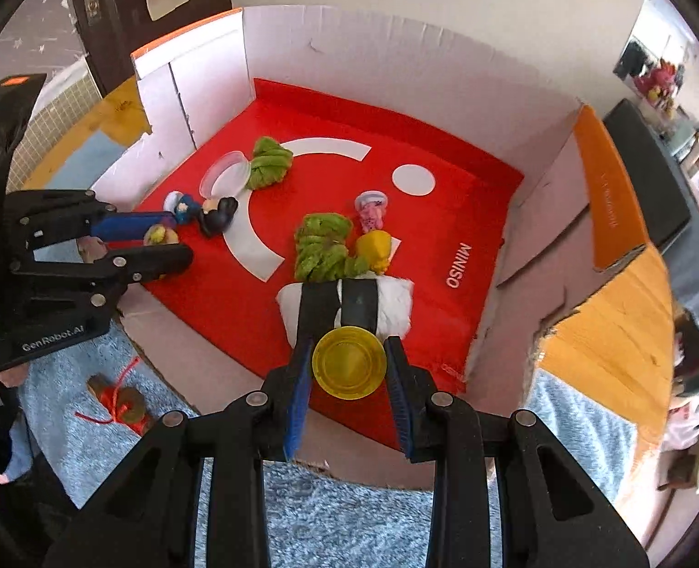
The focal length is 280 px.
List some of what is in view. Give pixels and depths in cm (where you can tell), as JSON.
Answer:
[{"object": "yellow round cap", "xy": [349, 364], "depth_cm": 11.3}, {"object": "box", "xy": [610, 201]}, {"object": "blue fluffy mat", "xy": [349, 522]}, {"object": "wooden table", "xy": [615, 329]}]

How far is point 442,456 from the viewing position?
61 millimetres

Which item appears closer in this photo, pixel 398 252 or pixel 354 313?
pixel 354 313

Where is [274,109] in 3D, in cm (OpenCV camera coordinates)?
(-7.1, -16.6, 22.7)

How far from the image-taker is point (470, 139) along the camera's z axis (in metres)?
0.178

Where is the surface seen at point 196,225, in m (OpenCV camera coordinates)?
(-0.104, -0.039, 0.168)

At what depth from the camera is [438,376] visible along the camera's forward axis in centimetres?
13.5

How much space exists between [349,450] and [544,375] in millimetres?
135

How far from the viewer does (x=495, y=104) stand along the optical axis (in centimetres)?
14.4

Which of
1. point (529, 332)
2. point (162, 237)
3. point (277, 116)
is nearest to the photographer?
point (529, 332)

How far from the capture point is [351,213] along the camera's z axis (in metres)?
0.183

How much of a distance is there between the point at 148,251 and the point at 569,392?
272mm

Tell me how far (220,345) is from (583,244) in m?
0.182

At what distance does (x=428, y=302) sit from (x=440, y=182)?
9.9cm

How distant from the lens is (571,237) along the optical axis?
0.332 feet

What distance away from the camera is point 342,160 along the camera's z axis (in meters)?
0.204

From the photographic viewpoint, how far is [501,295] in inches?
6.41

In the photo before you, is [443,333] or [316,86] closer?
[443,333]
